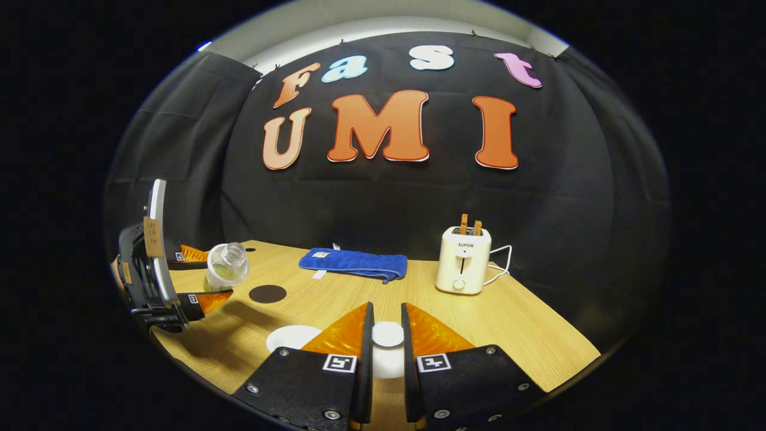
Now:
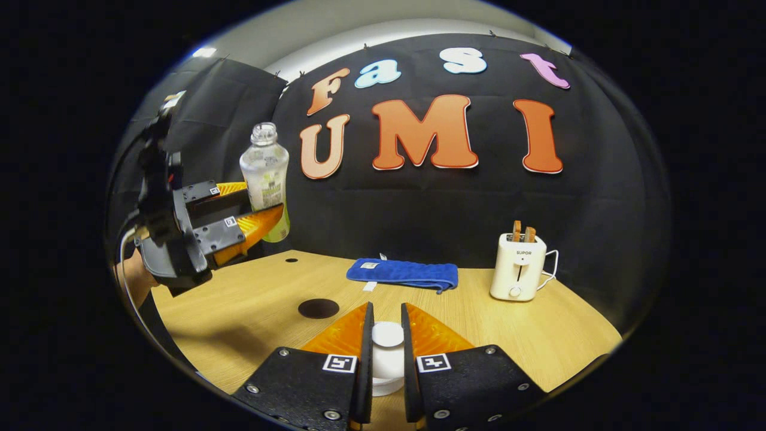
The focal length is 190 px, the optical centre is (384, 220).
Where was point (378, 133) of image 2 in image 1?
[335, 126]
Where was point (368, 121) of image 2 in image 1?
[328, 114]
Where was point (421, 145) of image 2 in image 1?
[375, 138]
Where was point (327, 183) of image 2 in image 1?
[285, 174]
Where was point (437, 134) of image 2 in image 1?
[391, 128]
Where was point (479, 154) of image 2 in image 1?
[430, 148]
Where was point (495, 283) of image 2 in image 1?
[439, 275]
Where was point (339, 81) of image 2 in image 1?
[308, 75]
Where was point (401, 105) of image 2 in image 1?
[360, 99]
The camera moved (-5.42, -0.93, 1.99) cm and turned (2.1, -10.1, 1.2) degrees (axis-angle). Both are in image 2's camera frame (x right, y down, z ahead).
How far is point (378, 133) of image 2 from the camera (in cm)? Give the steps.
In image 1: (335, 126)
Lens distortion: too large to triangulate
Depth by eye ≈ 62.5 cm
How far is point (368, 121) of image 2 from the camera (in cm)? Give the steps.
In image 1: (328, 114)
Lens distortion: too large to triangulate
Depth by eye ≈ 63.5 cm
